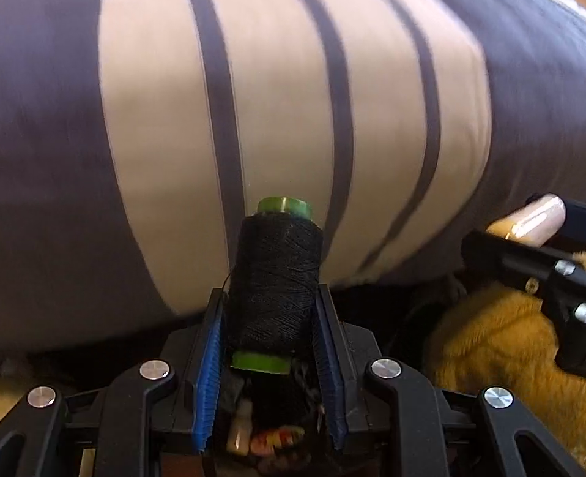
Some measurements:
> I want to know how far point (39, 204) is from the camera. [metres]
0.134
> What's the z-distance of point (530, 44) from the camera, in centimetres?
20.7
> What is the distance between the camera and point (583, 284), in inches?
3.6
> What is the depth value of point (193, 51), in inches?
5.3
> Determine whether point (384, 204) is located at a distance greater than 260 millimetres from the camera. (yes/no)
No.
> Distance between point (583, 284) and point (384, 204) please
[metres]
0.125
